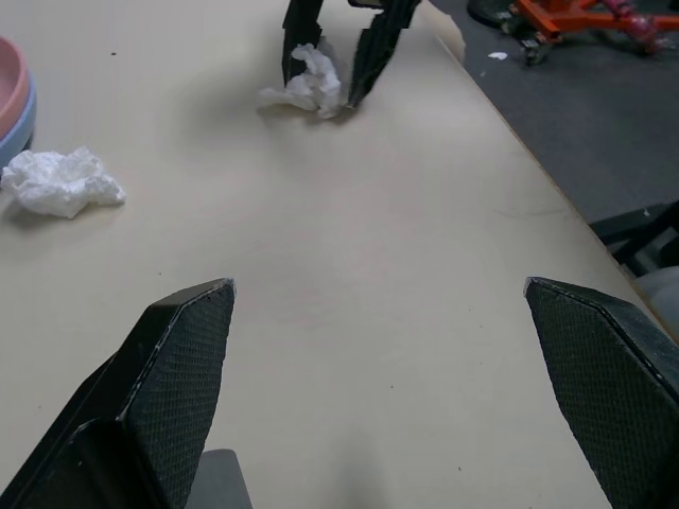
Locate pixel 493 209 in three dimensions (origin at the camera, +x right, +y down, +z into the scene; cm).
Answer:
(8.0, -2.4, 21.7)

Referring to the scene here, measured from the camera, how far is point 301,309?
185mm

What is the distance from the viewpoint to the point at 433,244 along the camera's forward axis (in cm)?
20.4

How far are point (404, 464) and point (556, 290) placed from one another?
0.294ft

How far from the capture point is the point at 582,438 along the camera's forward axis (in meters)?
0.08

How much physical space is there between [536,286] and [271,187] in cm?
16.4

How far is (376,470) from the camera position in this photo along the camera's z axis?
0.473ft

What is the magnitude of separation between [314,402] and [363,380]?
0.82 inches

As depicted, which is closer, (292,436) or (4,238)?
(292,436)

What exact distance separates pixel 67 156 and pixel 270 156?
0.369ft

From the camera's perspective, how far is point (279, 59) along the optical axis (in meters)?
0.31

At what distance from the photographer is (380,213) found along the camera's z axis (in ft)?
0.71

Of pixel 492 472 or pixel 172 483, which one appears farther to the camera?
pixel 492 472

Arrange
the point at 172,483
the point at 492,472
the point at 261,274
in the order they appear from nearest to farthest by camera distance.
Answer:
1. the point at 172,483
2. the point at 492,472
3. the point at 261,274

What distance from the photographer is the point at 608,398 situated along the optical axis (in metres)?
0.07

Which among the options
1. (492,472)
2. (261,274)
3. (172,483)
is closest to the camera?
(172,483)

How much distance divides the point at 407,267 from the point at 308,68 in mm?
154

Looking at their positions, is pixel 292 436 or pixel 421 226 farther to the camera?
pixel 421 226

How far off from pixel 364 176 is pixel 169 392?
0.18 metres

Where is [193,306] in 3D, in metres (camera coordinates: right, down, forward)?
(-0.027, 0.010, 0.079)

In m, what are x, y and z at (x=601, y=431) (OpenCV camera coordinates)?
(0.046, 0.031, 0.072)

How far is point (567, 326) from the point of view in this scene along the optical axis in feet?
0.27

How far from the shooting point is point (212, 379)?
86 millimetres
